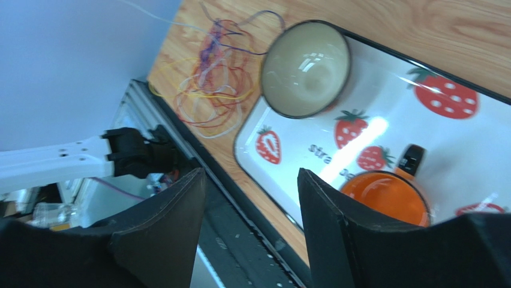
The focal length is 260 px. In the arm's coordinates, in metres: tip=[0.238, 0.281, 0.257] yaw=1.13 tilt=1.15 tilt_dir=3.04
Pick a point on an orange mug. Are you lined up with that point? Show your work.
Orange mug: at (385, 190)
Where the gripper would land if lowered vertically: (363, 177)
Gap right in the image: about 0.026 m
Gap up in the image: about -0.016 m
Image right, in the arm's axes = (cos(yaw), sin(yaw)) = (cos(1.13), sin(1.13)) = (0.427, 0.904)
Image up, in the arm's axes = (-sin(yaw), cos(yaw)) = (-0.904, 0.427)
Move = gap right * image right + gap up * image up = 0.026 * (0.427, 0.904) + (-0.016) * (-0.904, 0.427) = (0.026, 0.017) m
Goal = tip + move = (0.238, 0.281) + (0.026, 0.017) = (0.264, 0.298) m
Distance to move = sqrt(0.026^2 + 0.017^2) = 0.031 m
Lined up (within 0.02 m)? 0.031 >= 0.02, so no
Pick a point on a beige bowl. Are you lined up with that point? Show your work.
Beige bowl: at (306, 64)
Where the gripper would land if lowered vertically: (363, 177)
Gap right in the image: about -0.062 m
Gap up in the image: about 0.167 m
Image right, in the arm's axes = (cos(yaw), sin(yaw)) = (cos(1.13), sin(1.13)) = (0.427, 0.904)
Image up, in the arm's axes = (-sin(yaw), cos(yaw)) = (-0.904, 0.427)
Move = gap right * image right + gap up * image up = -0.062 * (0.427, 0.904) + 0.167 * (-0.904, 0.427) = (-0.177, 0.015) m
Goal = tip + move = (0.238, 0.281) + (-0.177, 0.015) = (0.061, 0.296) m
Distance to move = sqrt((-0.177)^2 + 0.015^2) = 0.178 m
Lined up (within 0.02 m)? 0.178 >= 0.02, so no
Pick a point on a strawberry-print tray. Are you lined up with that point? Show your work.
Strawberry-print tray: at (403, 107)
Where the gripper would land if lowered vertically: (363, 177)
Gap right in the image: about 0.054 m
Gap up in the image: about 0.084 m
Image right, in the arm's axes = (cos(yaw), sin(yaw)) = (cos(1.13), sin(1.13)) = (0.427, 0.904)
Image up, in the arm's axes = (-sin(yaw), cos(yaw)) = (-0.904, 0.427)
Move = gap right * image right + gap up * image up = 0.054 * (0.427, 0.904) + 0.084 * (-0.904, 0.427) = (-0.053, 0.085) m
Goal = tip + move = (0.238, 0.281) + (-0.053, 0.085) = (0.185, 0.366) m
Distance to move = sqrt((-0.053)^2 + 0.085^2) = 0.100 m
Lined up (within 0.02 m)? 0.100 >= 0.02, so no
